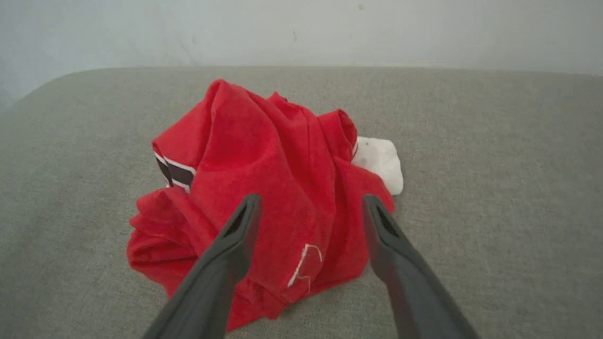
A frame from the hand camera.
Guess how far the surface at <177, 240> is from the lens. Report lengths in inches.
roughly 6.1 in
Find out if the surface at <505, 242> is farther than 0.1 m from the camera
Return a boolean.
true
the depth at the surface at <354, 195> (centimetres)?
roughly 16.5 cm
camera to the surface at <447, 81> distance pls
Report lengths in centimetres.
roughly 32.3 cm
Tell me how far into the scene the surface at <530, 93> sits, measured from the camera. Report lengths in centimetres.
roughly 29.1 cm
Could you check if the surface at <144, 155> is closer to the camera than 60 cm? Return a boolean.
true
